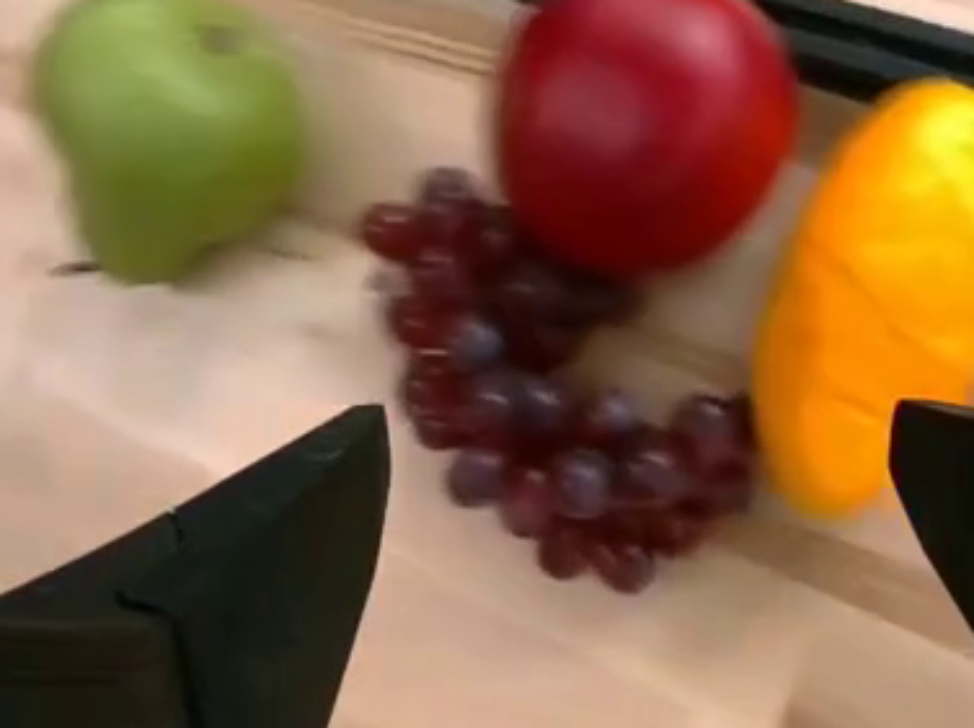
**Question:** Gripper needs to go left or right to reach the grapes?
**Answer:** left

**Question:** to point at the apple how must the gripper move in left right and up down
**Answer:** right by 0.8 centimeters; up by 2.7 centimeters

**Question:** How far the fingers are from the orange-yellow fruit?
**Answer:** 10.0 centimeters

**Question:** How far should I advance the hand so its fingertips are level with the apple?
**Answer:** 9.7 centimeters

